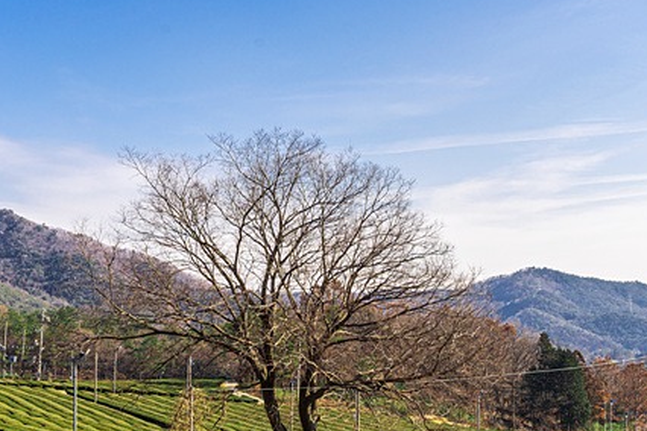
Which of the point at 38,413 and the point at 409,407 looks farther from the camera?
the point at 38,413

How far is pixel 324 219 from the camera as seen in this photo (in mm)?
32786

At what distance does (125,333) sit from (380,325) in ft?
31.1

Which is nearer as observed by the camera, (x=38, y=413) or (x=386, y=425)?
(x=386, y=425)

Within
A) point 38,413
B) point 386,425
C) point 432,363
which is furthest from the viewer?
point 38,413

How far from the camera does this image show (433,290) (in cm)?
3222

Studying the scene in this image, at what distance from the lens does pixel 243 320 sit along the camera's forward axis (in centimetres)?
3300

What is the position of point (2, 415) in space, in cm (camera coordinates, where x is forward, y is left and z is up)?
(6569, 2383, -1497)

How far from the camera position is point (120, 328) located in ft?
109

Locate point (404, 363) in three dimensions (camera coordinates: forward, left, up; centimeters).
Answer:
(3229, -302, -554)

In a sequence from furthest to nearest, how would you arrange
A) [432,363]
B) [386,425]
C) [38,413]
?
[38,413]
[386,425]
[432,363]

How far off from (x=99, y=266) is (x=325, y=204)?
28.5 ft

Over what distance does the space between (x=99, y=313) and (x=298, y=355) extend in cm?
788

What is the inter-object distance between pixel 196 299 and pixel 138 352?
16.3 feet

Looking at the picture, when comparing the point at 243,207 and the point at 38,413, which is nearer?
the point at 243,207

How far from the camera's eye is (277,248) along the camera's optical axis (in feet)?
109

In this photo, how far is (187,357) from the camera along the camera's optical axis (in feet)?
110

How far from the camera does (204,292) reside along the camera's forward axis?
1305 inches

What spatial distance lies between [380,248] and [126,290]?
31.1ft

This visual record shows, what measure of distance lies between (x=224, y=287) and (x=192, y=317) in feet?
5.45

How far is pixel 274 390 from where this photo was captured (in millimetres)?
32460

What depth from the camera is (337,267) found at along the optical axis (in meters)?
32.7

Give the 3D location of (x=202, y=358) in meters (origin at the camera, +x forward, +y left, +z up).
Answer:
(34.54, 4.73, -5.70)
